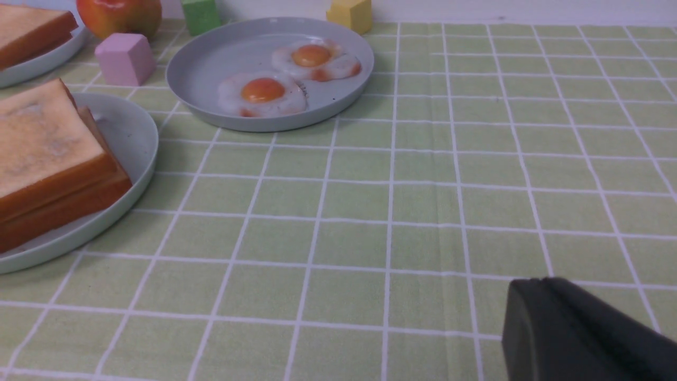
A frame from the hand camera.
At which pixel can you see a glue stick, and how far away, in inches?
No glue stick in view, so I can't say.
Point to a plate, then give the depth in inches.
(132, 138), 15 inches
